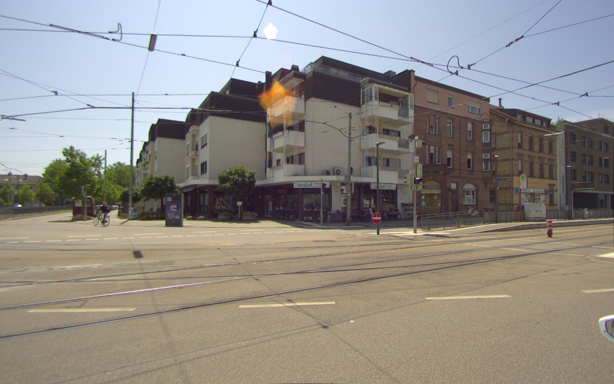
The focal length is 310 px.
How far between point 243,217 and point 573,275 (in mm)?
23757

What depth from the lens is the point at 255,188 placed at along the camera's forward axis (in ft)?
113

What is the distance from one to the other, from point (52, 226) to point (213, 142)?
51.1 feet

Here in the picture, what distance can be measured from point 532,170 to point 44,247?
55.3 m

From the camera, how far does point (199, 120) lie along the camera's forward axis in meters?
35.0

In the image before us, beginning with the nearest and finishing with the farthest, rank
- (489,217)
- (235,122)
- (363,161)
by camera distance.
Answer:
(489,217) → (363,161) → (235,122)

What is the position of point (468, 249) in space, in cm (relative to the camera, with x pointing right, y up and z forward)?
(513, -172, 1016)

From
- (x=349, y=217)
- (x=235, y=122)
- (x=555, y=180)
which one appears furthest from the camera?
(x=555, y=180)

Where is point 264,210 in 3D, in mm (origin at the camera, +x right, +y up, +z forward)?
(-4882, -1724, 34639)

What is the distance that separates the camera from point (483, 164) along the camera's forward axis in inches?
1567

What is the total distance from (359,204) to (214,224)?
13165mm

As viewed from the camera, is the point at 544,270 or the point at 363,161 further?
the point at 363,161

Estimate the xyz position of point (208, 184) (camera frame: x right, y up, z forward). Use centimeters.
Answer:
(-1020, 94, 3173)

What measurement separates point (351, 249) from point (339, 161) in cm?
1834

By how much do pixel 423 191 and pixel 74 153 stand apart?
122ft

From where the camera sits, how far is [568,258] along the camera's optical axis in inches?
335

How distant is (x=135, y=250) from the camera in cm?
981

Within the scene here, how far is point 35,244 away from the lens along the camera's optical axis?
11018 millimetres

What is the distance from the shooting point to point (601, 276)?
20.7 ft

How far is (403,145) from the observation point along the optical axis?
2983 cm

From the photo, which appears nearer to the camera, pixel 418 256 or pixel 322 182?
pixel 418 256

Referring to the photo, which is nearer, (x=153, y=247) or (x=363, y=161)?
(x=153, y=247)

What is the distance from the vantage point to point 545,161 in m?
48.6
